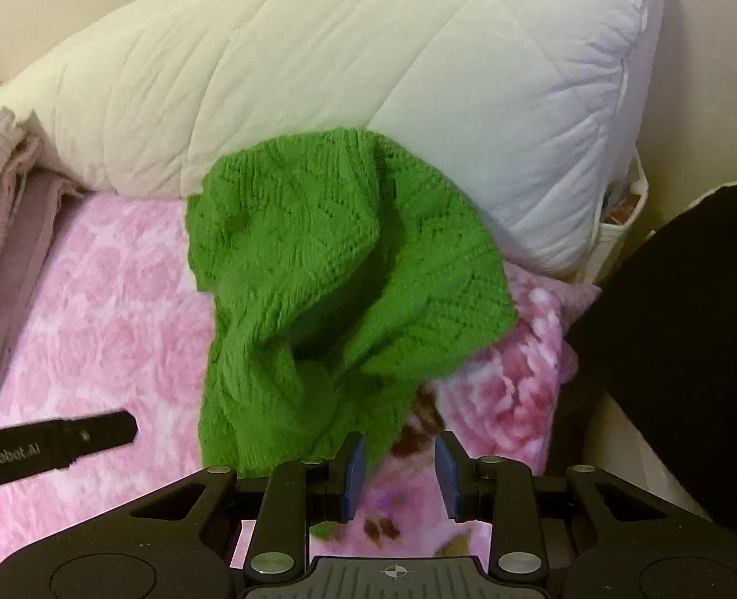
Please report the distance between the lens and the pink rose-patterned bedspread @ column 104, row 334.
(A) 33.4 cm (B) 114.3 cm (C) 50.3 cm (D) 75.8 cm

C

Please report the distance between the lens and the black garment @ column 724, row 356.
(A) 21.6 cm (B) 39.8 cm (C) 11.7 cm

A

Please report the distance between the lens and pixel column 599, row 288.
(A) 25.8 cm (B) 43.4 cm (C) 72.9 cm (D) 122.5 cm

B

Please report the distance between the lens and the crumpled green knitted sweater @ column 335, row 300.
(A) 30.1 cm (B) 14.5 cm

A

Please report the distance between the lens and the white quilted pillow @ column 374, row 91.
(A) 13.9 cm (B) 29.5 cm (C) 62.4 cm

B

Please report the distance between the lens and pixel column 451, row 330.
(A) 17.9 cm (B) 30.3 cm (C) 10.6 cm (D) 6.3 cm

B

